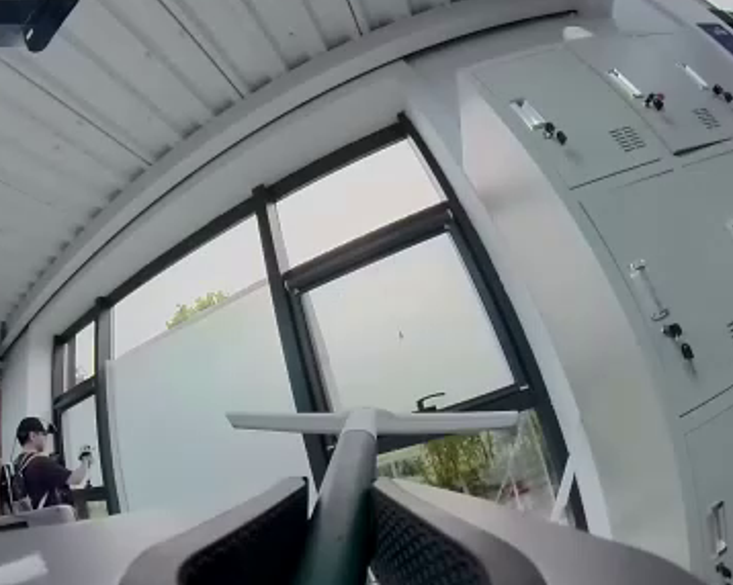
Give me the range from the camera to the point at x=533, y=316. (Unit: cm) 92.1cm.
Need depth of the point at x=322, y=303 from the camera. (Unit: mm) 1465mm.
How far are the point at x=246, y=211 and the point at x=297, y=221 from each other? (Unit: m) 0.367m.
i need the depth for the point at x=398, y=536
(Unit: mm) 74mm.
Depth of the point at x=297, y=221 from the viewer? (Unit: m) 1.704m.
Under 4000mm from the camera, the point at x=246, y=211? Yes.
